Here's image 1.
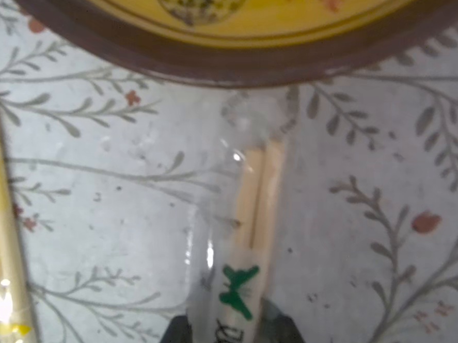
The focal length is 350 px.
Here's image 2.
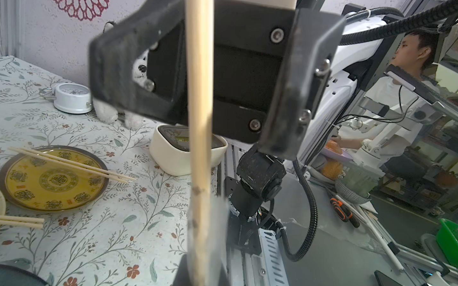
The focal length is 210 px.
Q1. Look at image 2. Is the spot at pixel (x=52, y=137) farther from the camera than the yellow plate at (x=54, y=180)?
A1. Yes

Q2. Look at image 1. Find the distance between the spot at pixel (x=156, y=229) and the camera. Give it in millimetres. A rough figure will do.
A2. 100mm

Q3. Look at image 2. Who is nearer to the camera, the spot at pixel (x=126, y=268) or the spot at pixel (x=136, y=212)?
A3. The spot at pixel (x=126, y=268)

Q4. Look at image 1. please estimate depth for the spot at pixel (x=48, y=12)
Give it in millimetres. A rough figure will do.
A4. 74mm

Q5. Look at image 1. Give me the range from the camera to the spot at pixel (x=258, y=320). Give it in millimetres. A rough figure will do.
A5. 101mm

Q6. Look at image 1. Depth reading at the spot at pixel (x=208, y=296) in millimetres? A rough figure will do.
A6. 103mm

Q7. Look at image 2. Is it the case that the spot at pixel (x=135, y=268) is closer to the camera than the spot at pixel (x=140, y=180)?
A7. Yes

